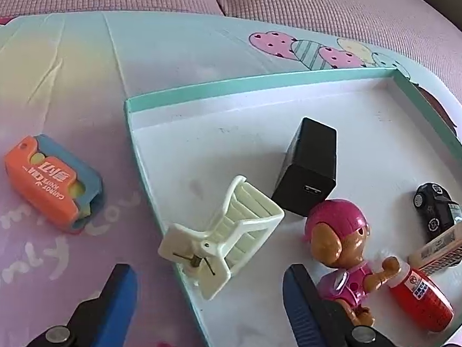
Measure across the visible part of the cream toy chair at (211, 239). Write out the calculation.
Physical size ~ 5.5 cm
Edge pixels: (181, 272), (259, 191)
Apparent size = sqrt((259 - 181)**2 + (272 - 191)**2) = 112 px
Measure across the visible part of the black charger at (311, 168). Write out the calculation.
Physical size ~ 6.3 cm
Edge pixels: (293, 213), (328, 126)
Apparent size = sqrt((328 - 293)**2 + (213 - 126)**2) = 94 px
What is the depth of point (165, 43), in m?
0.299
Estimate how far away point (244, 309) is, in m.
0.174
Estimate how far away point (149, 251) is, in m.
0.188
